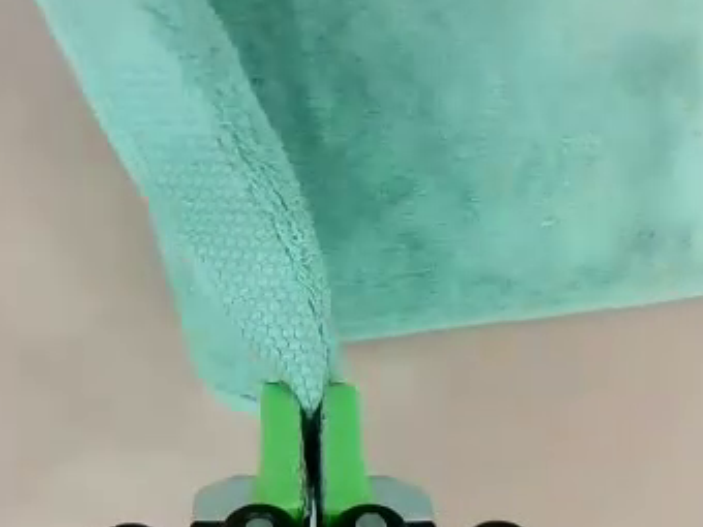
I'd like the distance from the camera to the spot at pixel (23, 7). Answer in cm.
21.7 cm from the camera.

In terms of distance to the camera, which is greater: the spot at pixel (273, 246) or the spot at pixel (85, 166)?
The spot at pixel (85, 166) sits farther back.

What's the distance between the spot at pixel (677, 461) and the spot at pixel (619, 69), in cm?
Close to 15.4 cm.

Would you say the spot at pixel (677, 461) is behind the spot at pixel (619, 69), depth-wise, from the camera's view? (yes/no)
yes

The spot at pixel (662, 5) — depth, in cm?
I'd say 21.4 cm.

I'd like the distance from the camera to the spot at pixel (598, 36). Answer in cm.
21.8 cm or so.

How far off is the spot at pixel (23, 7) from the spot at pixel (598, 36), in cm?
Straight line: 18.3 cm.

